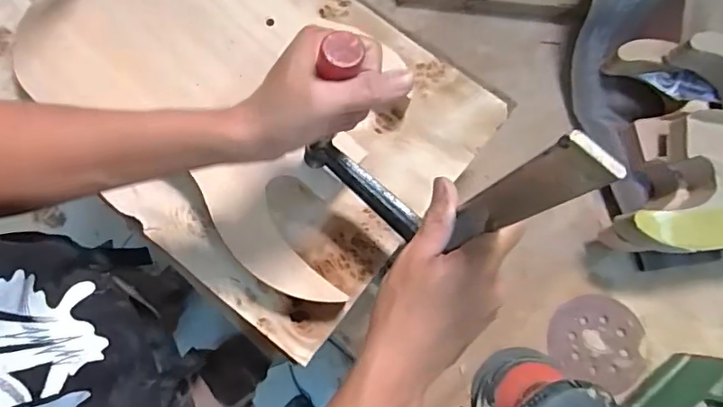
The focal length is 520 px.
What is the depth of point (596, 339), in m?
0.644
